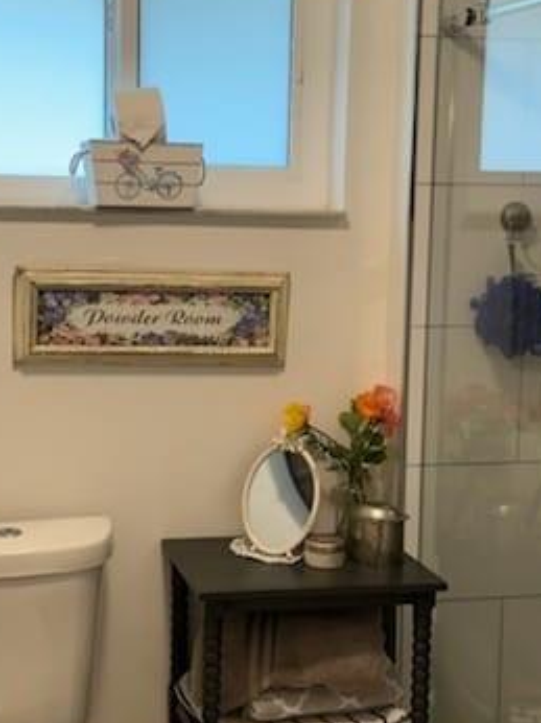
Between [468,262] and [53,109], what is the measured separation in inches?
35.2

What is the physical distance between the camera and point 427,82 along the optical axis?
7.81 feet

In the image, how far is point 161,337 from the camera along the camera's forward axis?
236 cm

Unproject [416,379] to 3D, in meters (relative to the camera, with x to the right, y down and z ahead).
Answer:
(0.30, 0.04, 2.44)

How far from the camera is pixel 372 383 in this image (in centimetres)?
250

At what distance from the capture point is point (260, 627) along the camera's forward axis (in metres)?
2.22

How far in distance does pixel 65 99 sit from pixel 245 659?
1.16m

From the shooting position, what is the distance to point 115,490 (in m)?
2.38

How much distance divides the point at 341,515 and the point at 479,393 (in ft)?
1.21

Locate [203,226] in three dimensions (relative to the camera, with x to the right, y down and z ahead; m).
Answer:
(-0.14, -0.27, 2.36)

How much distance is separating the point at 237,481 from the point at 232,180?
63 centimetres

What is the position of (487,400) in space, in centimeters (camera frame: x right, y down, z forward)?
(43, 8, 239)

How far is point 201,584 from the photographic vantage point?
7.06 feet

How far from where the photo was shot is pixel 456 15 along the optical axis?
7.66 feet

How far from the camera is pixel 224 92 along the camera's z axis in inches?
96.5

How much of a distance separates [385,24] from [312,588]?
1.14m

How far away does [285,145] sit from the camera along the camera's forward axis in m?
2.49

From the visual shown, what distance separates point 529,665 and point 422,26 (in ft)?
4.21
